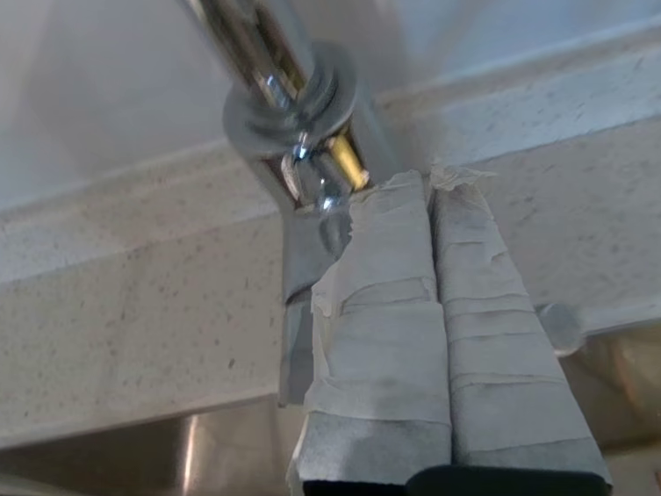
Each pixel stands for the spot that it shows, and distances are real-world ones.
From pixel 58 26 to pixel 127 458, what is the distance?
21.2cm

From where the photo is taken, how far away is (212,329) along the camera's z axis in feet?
0.899

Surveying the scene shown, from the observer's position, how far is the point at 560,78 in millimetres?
237

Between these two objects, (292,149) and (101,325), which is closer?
(292,149)

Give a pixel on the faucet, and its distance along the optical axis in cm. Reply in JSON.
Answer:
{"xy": [285, 99], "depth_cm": 17.4}

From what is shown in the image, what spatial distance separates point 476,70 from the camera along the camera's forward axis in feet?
0.792

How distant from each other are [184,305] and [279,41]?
0.532 ft

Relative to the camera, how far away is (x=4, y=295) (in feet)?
1.078

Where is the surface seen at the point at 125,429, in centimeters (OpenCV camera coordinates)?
(-9.6, 8.5, 27.3)

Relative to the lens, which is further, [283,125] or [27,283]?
[27,283]

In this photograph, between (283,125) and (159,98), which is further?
(159,98)

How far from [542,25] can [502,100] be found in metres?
0.035

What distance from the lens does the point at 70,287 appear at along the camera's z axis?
1.035 feet

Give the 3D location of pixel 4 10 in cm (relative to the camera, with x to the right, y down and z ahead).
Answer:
(-13.1, -9.5, 23.2)

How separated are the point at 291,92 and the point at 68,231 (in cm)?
18.9

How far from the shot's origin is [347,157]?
182 millimetres

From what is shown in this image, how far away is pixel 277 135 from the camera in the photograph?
17.6 cm

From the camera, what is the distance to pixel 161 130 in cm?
27.2
